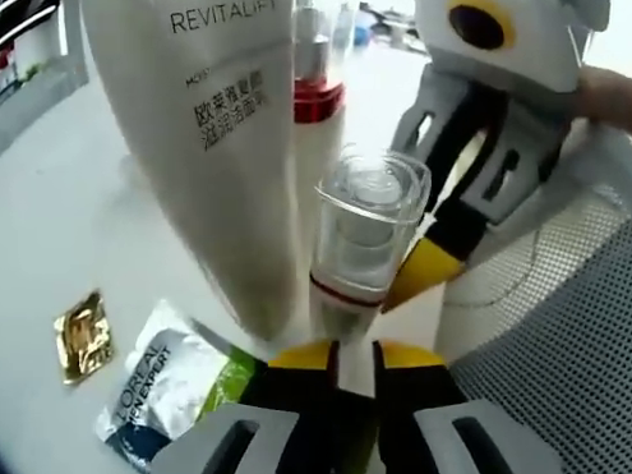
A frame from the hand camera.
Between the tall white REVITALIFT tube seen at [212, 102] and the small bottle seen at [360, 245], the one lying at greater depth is the small bottle.
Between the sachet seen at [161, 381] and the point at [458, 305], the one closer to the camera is the sachet seen at [161, 381].
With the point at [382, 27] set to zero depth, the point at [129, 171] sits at -22.8 inches.
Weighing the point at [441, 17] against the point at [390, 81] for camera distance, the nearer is the point at [441, 17].
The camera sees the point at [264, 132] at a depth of 2.4 inches.
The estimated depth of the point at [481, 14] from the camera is 2.2 inches.
